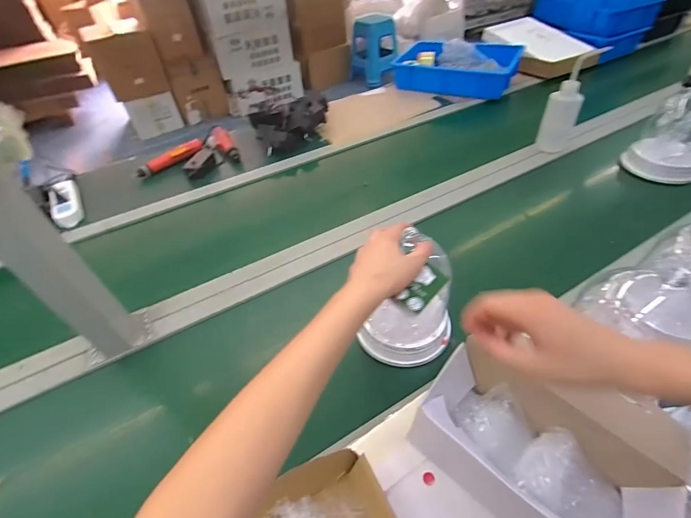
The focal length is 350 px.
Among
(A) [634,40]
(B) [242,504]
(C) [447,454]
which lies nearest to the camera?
(B) [242,504]

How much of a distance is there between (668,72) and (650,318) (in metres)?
1.392

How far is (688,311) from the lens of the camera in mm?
472

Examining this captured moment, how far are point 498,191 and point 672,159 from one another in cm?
42.4

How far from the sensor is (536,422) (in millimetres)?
414

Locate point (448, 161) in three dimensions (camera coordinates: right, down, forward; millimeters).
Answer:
(331, -313, 1107)

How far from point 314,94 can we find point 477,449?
3.517 ft

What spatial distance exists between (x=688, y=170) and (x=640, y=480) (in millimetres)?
749

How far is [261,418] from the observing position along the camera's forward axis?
0.238 metres

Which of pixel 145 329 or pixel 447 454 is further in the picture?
pixel 145 329

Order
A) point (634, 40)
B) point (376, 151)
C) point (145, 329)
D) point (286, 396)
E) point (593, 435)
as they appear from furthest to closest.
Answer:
point (634, 40)
point (376, 151)
point (145, 329)
point (593, 435)
point (286, 396)

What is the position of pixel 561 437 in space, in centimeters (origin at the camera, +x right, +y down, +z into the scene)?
(23.9, 19.7, 38.2)

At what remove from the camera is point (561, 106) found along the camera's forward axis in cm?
83.6

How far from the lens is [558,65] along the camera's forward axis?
45.94 inches

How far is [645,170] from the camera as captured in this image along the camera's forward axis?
83.3cm

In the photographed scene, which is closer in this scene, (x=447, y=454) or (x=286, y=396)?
(x=286, y=396)

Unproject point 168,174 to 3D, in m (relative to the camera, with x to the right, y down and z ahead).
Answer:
(-0.512, -0.244, 0.997)

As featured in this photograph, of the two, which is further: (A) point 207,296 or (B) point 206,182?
(B) point 206,182

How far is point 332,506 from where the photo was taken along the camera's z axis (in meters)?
0.401

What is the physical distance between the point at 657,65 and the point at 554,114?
104.0 cm

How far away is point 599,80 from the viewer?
1.472 meters

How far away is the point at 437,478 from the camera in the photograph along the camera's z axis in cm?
42.0

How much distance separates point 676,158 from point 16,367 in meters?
1.382
